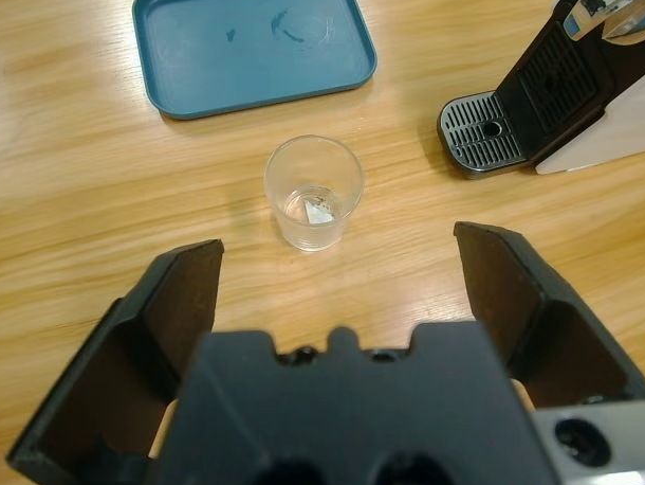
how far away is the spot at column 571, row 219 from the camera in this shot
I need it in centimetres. About 32.6 centimetres
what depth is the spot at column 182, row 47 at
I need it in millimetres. About 350 millimetres
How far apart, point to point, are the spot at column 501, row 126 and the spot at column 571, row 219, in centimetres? About 12.6 centimetres
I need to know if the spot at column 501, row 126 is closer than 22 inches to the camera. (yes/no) Yes
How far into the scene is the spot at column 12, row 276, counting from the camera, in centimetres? About 27.6 centimetres
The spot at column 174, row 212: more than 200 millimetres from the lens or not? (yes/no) Yes
